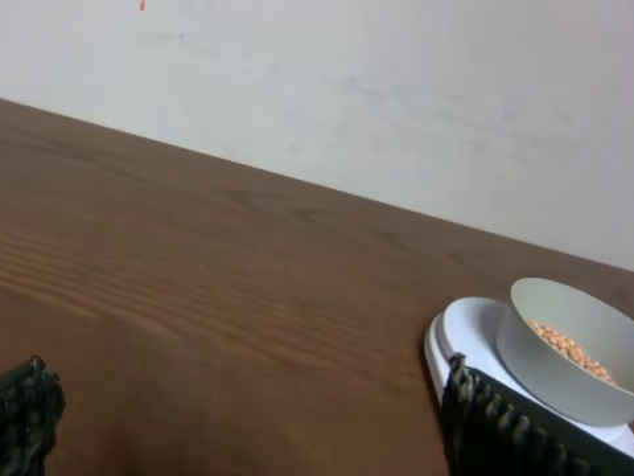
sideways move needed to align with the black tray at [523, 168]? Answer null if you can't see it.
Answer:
null
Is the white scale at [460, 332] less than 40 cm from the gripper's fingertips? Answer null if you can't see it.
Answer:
Yes
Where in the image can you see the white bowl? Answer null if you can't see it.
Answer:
[589, 347]
